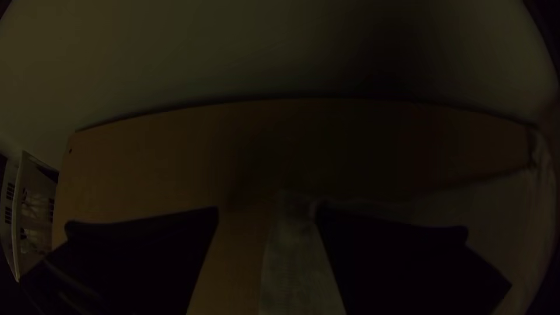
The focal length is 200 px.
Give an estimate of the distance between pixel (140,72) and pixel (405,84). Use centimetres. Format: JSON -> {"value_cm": 24.6}
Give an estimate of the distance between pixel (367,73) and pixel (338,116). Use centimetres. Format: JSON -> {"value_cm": 5.7}
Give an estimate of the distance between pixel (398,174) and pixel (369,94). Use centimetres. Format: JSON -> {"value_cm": 7.8}
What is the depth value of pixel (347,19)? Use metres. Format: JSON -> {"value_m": 0.102}
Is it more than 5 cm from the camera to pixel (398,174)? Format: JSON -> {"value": true}
